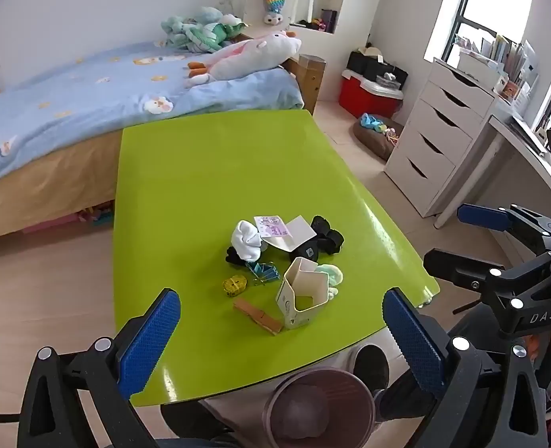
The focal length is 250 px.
From this vantage point, how far off is the red box at column 366, row 94 in millimetres? 1451 millimeters.
Which one is closer to the lens, the white sock at column 246, row 239 or the green table at column 219, row 162, in this image? The white sock.
How far from the camera would you say point column 268, row 168 is in millimetres? 453 millimeters.
So how far away from us is the wooden clip at column 258, row 316 in this picture in millimetres? 262 millimeters.
Looking at this photo, would you say the mauve bin at column 319, row 416 is nearer to the camera than the yellow tape measure at column 234, row 286? (Y/N) N.
How much more depth does point column 331, row 47 have than the open white carton at column 303, row 293 in millimetres? 1131 millimeters.
depth from camera for point column 165, row 282
Give it in millimetres. 280 millimeters.
